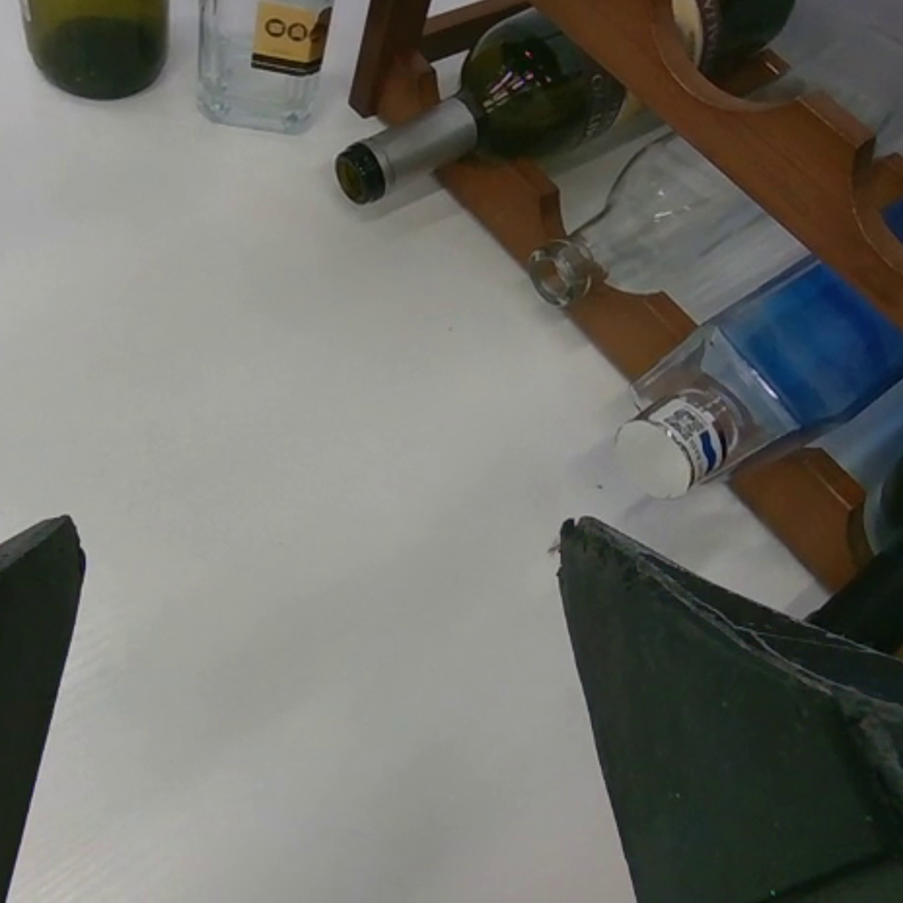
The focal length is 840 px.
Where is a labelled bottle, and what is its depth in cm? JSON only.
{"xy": [248, 36], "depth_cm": 40.0}
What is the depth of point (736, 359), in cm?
30.6
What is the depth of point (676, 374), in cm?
32.4
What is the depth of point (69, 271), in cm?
38.3
